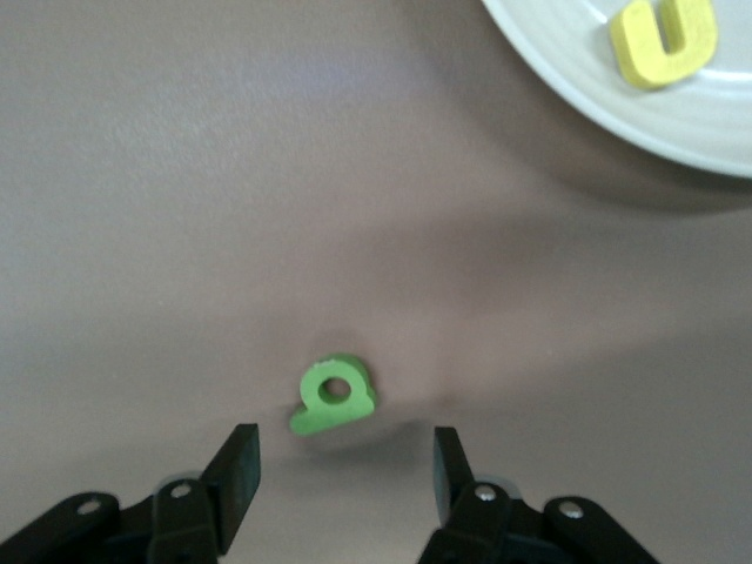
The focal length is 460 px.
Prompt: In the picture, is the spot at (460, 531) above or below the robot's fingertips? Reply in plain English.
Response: In the picture, the spot at (460, 531) is below the robot's fingertips.

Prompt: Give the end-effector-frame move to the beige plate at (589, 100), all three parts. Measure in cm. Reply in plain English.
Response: The TCP reaches the beige plate at (589, 100) after a tool-frame translation of 6.4cm to the right, 11.1cm up and 3.7cm back.

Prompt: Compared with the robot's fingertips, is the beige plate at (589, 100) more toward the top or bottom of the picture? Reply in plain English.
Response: The beige plate at (589, 100) is nearer the top of the picture than the robot's fingertips.

